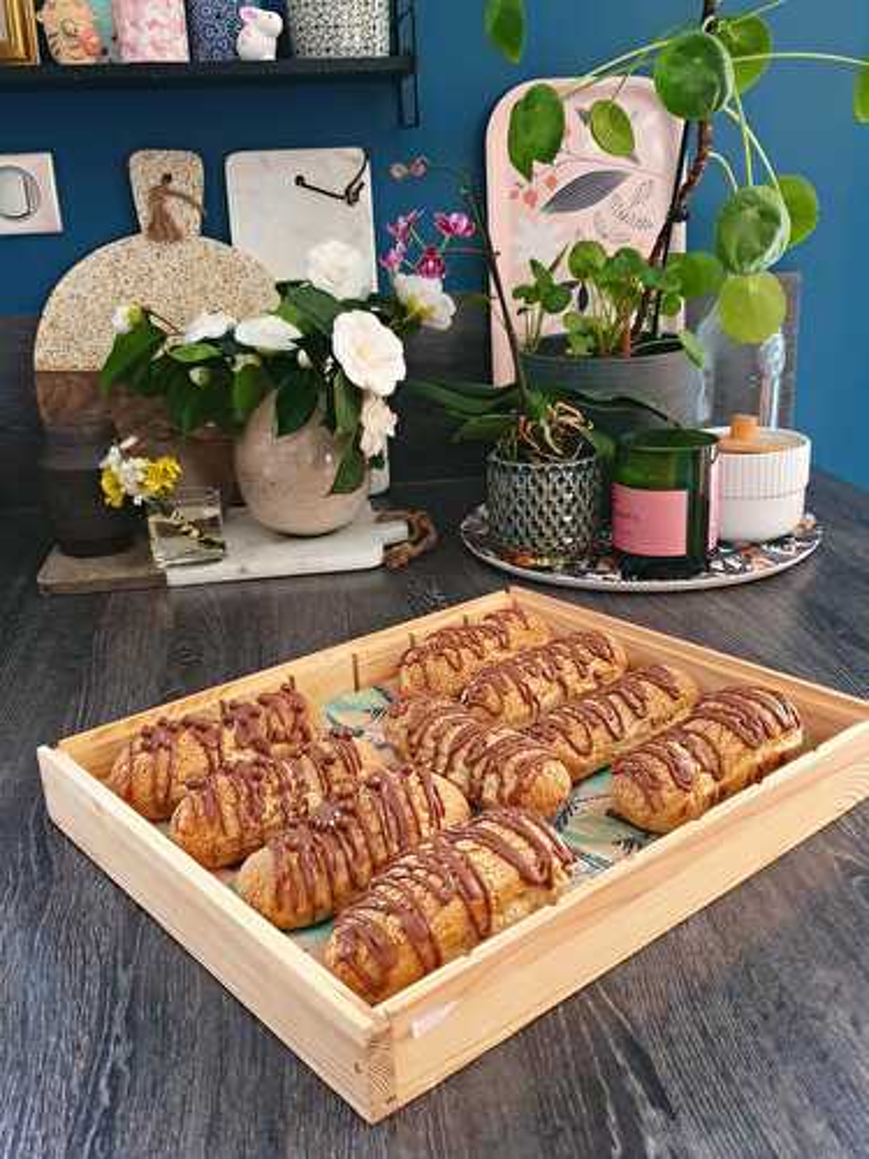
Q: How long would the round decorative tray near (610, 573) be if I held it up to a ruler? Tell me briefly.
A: I'd guess 0.29 m.
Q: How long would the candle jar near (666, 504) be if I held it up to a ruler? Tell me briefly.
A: I'd guess 0.12 m.
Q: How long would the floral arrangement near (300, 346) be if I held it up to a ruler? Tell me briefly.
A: I'd guess 0.30 m.
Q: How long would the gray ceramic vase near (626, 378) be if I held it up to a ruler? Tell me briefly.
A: I'd guess 0.17 m.
